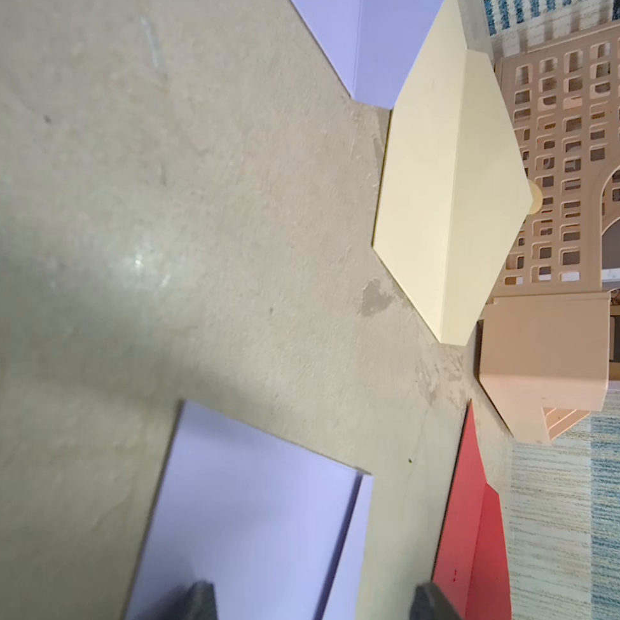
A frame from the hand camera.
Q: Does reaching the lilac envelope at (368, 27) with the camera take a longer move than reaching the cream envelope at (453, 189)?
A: No.
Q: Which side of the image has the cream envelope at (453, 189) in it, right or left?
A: Right.
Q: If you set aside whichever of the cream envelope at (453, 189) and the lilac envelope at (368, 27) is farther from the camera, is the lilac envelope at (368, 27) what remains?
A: Yes.
